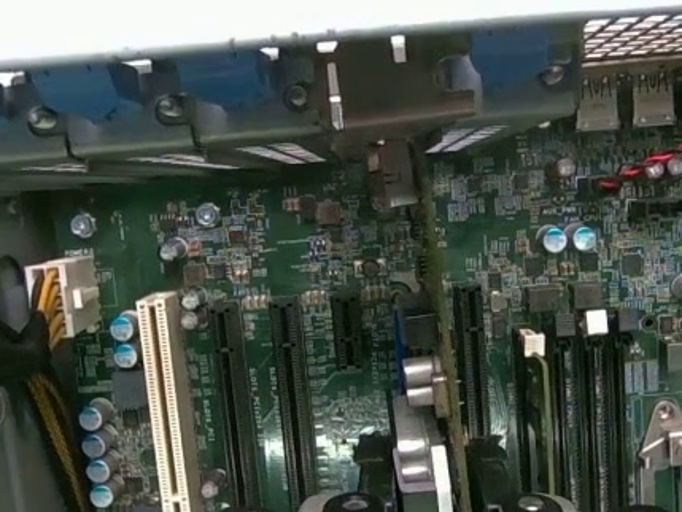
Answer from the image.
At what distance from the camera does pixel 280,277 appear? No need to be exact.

0.21 meters.

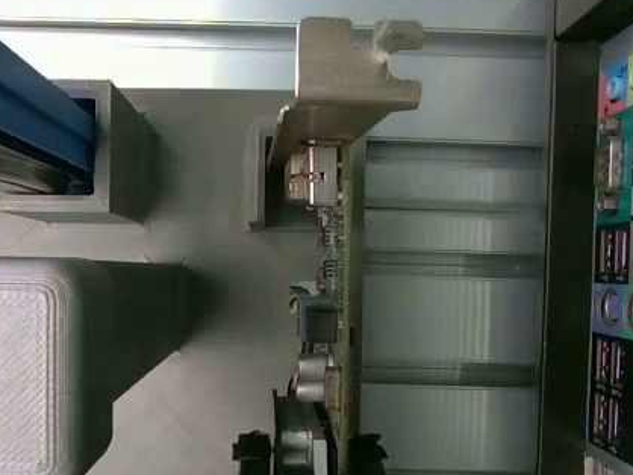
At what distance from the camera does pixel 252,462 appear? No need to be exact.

0.13 meters.

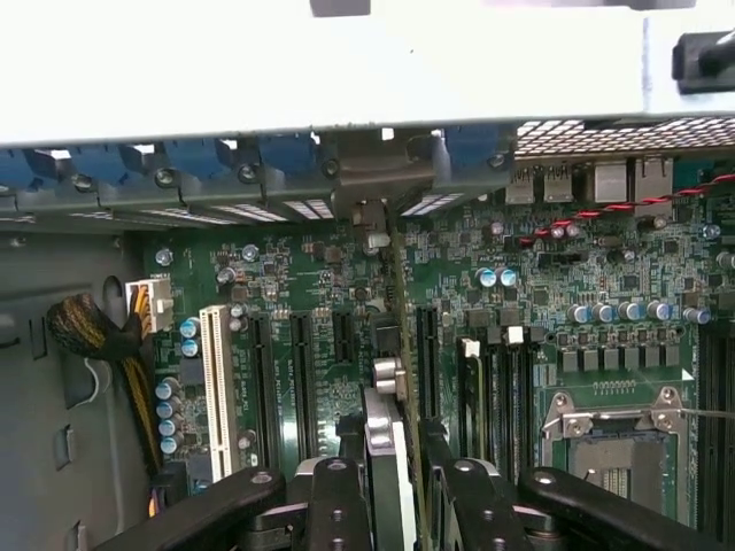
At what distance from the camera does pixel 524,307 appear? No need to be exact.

0.22 meters.

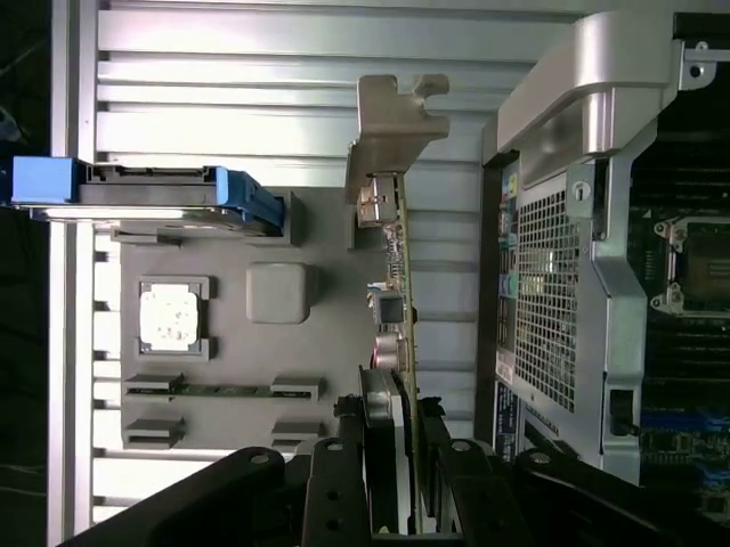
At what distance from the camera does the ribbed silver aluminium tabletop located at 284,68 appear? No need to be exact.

0.35 meters.

